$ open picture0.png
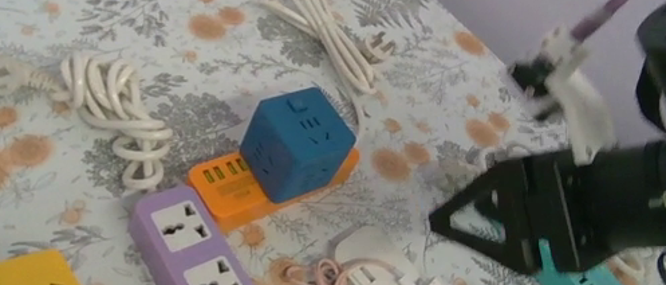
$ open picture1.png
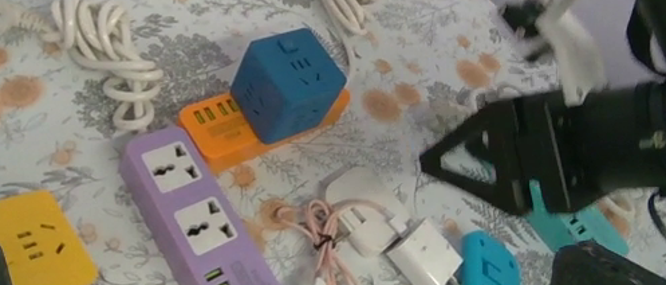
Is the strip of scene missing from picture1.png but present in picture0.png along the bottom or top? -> top
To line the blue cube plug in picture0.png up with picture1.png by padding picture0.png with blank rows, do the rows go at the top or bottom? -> bottom
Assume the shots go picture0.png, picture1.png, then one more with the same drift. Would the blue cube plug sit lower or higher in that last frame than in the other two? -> higher
